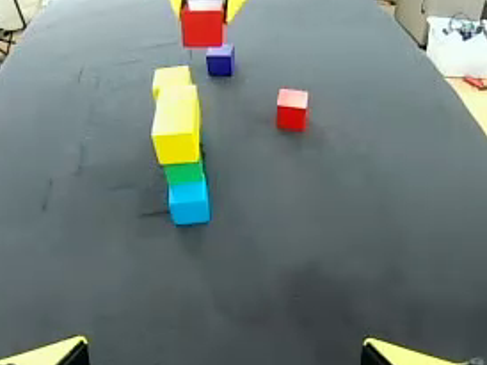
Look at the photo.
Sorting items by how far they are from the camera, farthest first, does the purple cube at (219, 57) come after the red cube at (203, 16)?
No.
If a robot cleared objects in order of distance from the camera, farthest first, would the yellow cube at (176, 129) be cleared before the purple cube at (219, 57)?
No.
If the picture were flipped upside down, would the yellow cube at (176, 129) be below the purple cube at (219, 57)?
No.
